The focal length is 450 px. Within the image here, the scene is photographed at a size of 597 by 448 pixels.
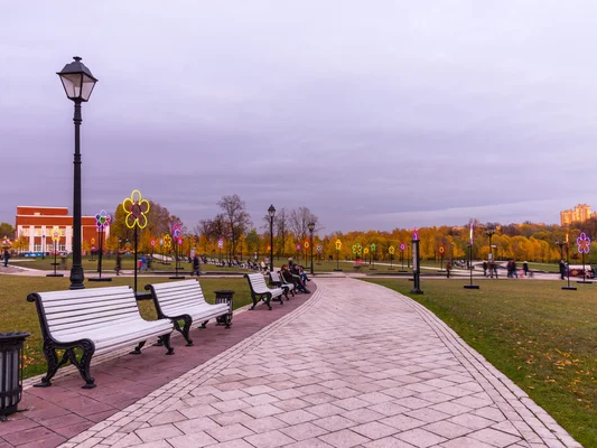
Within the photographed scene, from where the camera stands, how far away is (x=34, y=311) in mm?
11463

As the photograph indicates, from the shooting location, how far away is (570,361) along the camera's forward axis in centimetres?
644

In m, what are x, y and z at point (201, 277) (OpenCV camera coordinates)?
(-6.33, 3.47, 29.48)

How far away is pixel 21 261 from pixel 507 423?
59894mm

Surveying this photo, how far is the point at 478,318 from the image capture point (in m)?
10.9

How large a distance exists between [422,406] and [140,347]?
4379mm

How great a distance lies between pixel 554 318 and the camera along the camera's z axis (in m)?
11.2

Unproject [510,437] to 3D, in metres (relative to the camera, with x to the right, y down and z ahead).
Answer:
(1.69, 1.70, 3.60)

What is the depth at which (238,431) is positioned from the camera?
145 inches

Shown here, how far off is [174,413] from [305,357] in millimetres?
2633

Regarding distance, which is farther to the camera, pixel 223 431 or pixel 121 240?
pixel 121 240

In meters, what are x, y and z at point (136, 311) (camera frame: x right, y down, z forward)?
(-2.39, 1.30, 6.69)

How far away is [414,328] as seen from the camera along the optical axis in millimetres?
9040

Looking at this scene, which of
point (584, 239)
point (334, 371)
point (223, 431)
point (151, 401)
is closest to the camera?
point (223, 431)

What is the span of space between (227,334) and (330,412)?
456cm

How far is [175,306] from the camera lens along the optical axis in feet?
25.5

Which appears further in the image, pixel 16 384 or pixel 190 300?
pixel 190 300

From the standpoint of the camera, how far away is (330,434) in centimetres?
365

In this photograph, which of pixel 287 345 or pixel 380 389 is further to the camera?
pixel 287 345

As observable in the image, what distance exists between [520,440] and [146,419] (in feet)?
10.2

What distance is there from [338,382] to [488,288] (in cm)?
2041

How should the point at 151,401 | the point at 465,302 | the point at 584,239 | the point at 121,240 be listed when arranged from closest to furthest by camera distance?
1. the point at 151,401
2. the point at 465,302
3. the point at 584,239
4. the point at 121,240

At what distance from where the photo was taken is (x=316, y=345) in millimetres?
7376
